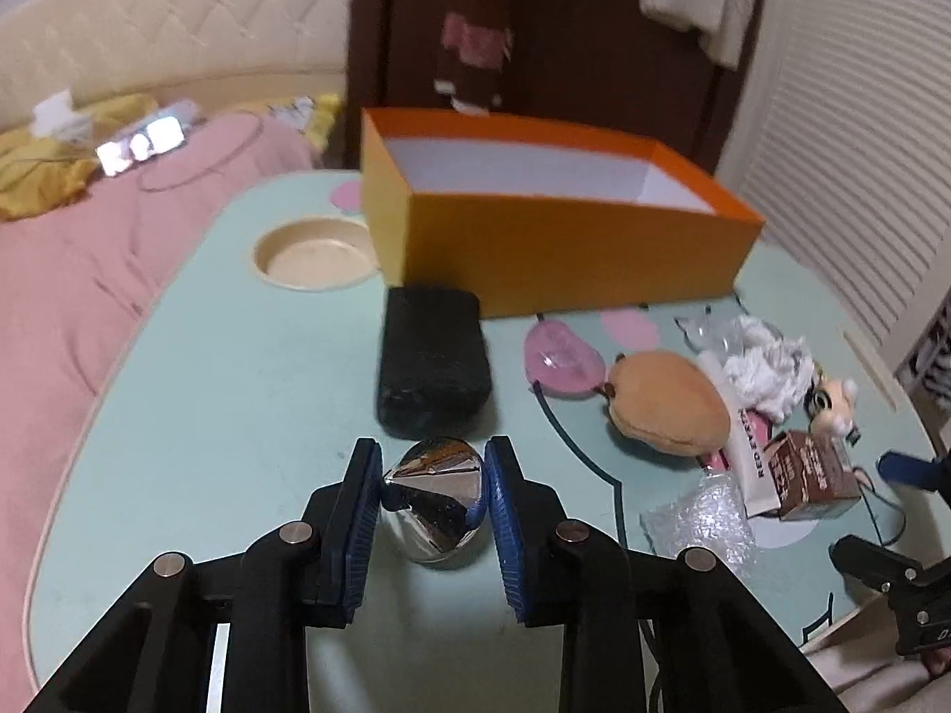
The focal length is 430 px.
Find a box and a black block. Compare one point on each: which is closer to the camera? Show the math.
Box: pixel (559, 244), depth ≈ 17.9 cm
Black block: pixel (433, 366), depth ≈ 14.1 cm
Compare the depths: 14.1 < 17.9
Answer: black block
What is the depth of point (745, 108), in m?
0.623
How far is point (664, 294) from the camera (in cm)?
22.9
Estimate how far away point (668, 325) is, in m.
0.222
